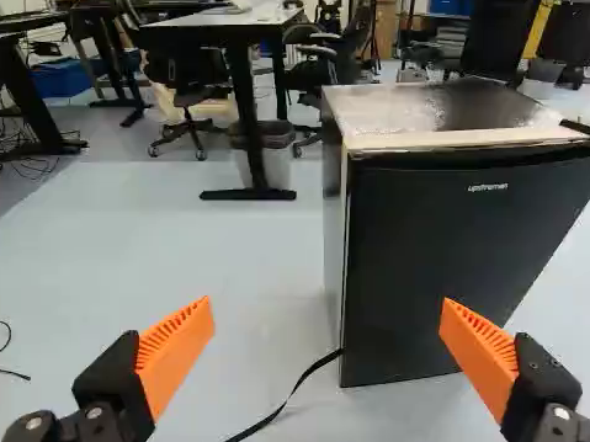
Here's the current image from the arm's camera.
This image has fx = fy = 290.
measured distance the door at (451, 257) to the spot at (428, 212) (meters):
0.14
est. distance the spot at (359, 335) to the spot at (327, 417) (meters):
0.31
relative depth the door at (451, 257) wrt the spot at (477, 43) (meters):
-2.91
